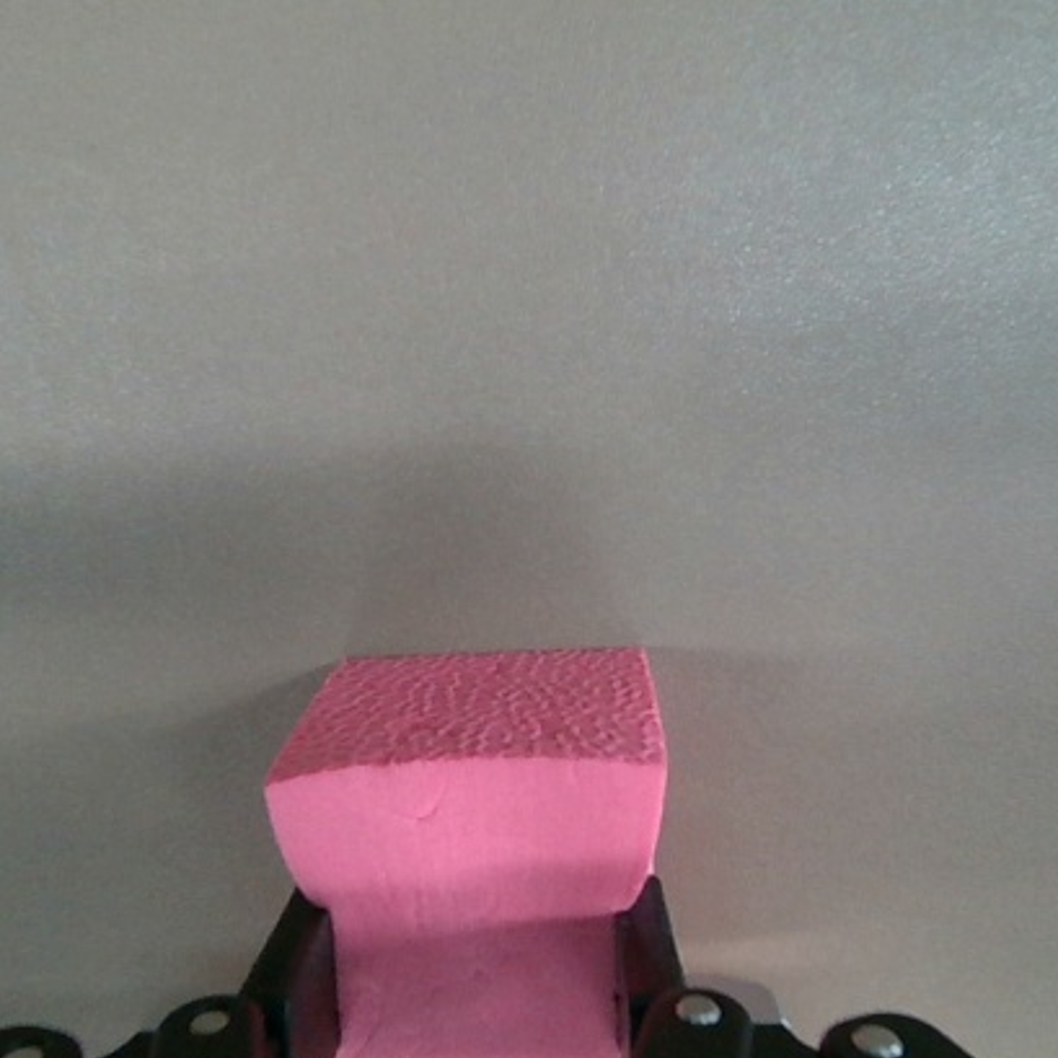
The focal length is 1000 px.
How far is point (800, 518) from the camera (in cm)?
18.9
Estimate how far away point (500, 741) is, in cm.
14.0
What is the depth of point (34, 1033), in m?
0.111
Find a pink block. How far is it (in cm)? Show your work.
Position in the image: (466, 803)
Edge pixels: (319, 901), (638, 891)
Size in pixels = sqrt((638 - 319)**2 + (901 - 891)**2) = 319 px
Real size ~ 4.5 cm
Distance = focal length * real size / size in pixels = 1000 * 4.5 / 319 = 14.1 cm
